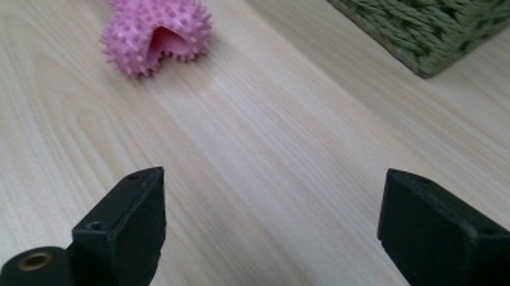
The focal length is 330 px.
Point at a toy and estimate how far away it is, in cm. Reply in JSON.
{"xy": [153, 22], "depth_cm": 16.7}
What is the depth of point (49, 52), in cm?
19.4
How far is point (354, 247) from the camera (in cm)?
14.5
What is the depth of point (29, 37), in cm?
20.0
